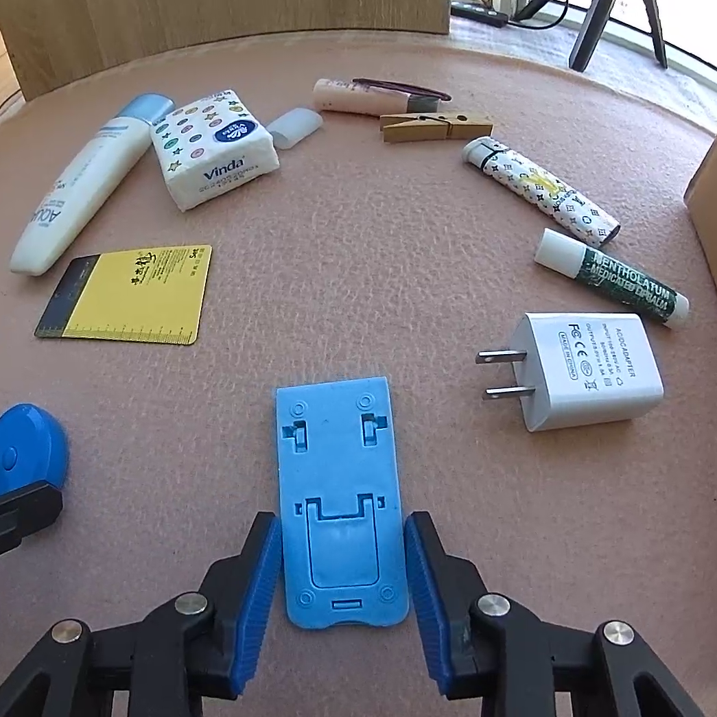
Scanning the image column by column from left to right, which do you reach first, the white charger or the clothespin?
the clothespin
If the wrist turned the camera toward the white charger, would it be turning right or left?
right
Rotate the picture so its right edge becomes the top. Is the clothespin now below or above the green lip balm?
below
